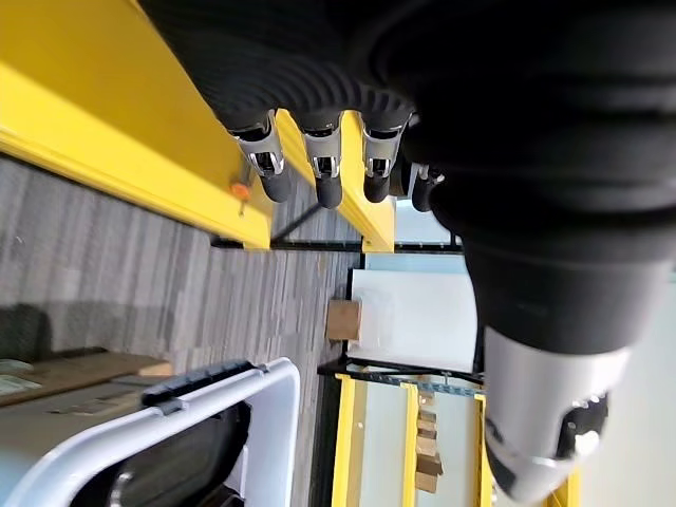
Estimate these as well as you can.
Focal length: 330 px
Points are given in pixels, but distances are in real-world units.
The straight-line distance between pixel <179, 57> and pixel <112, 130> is 22.2 in.
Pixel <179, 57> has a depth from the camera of 3.1 in.
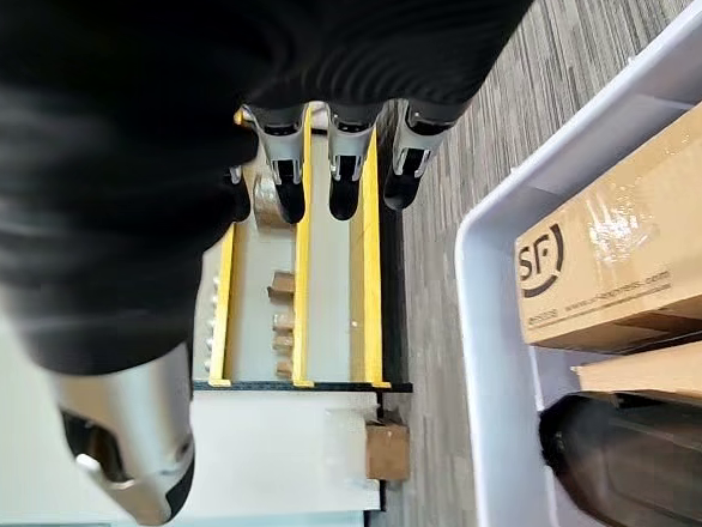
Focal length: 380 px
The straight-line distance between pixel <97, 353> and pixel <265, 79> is 2.4 in.
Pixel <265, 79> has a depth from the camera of 2.5 in.
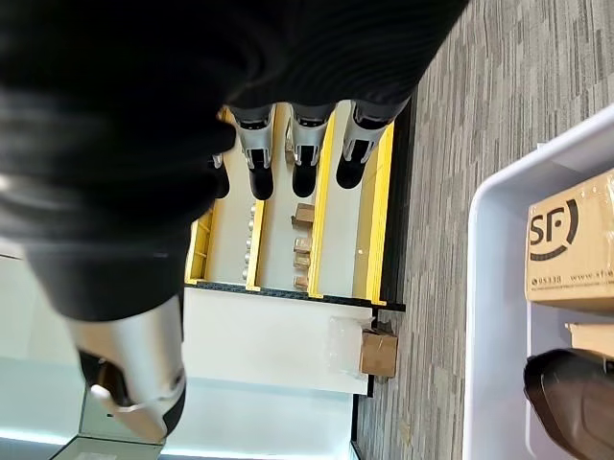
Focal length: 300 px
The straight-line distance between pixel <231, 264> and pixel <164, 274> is 64.1 in.
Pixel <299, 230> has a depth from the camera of 63.0 in.
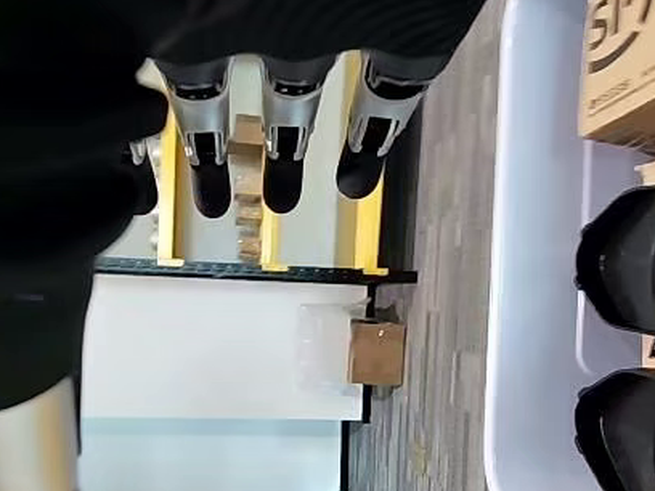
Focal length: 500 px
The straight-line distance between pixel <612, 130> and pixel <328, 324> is 50.5 in.
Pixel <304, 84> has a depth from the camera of 5.2 in.
